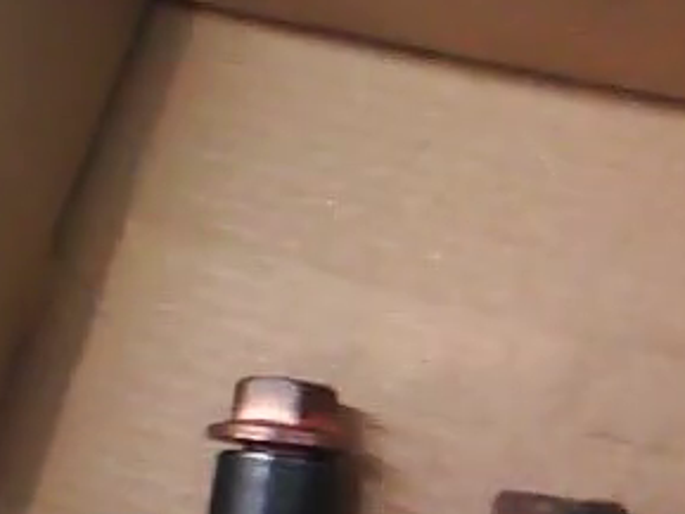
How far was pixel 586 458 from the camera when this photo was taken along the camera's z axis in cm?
16.0

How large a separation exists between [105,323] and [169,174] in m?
0.026

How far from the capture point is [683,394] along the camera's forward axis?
16.0 cm

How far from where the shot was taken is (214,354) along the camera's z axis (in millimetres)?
176

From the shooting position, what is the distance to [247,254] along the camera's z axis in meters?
0.179

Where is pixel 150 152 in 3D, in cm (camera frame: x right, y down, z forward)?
(-3.1, -1.7, 18.7)

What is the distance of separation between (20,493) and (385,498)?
0.056 meters

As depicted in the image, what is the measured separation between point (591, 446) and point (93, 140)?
91 mm

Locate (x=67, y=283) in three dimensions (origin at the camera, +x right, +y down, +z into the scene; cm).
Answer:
(-4.3, 0.4, 18.4)

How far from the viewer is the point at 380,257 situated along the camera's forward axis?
174 millimetres

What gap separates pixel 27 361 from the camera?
18.1 centimetres

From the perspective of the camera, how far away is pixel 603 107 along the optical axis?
0.174 metres

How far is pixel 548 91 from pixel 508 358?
41mm

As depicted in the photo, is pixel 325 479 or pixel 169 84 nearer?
pixel 325 479

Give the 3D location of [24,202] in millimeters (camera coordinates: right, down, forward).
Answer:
(-47, -8, 175)

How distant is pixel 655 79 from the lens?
166 millimetres

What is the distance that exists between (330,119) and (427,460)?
0.055 meters

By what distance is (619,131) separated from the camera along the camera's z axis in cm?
17.2

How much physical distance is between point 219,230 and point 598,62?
62 mm
